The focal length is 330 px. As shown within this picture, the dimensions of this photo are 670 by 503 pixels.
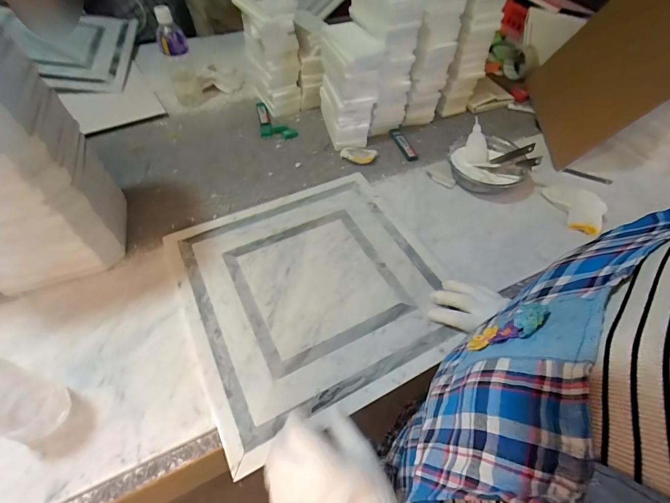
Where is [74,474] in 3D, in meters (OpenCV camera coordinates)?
(-0.297, 0.254, 0.379)

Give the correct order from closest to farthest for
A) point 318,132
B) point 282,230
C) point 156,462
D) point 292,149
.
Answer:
point 156,462 < point 282,230 < point 292,149 < point 318,132

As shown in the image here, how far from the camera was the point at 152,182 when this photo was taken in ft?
2.353

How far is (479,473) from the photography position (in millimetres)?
173

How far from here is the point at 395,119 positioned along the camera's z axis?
819 millimetres

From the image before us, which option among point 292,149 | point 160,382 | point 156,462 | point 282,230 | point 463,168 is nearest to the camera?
point 156,462

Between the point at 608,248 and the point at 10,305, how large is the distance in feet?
2.459

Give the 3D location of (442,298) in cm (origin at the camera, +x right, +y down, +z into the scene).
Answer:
(16.2, 7.1, 50.3)

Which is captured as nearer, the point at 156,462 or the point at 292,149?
the point at 156,462

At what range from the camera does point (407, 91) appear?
0.777m

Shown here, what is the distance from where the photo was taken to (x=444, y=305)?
1.638 feet

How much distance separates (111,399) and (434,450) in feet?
1.366

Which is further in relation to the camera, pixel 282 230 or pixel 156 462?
pixel 282 230

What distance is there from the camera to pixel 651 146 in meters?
0.698

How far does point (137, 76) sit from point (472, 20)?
3.036ft

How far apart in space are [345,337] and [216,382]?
18.5 centimetres

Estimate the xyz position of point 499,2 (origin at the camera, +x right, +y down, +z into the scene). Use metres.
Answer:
(0.359, -0.543, 0.724)

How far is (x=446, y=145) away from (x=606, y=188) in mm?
355

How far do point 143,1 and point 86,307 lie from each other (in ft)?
4.263

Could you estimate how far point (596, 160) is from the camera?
73.0cm

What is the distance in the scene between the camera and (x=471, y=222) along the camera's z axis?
25.16 inches

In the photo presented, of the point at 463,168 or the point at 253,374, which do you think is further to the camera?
the point at 463,168

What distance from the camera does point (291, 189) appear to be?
71.0 centimetres
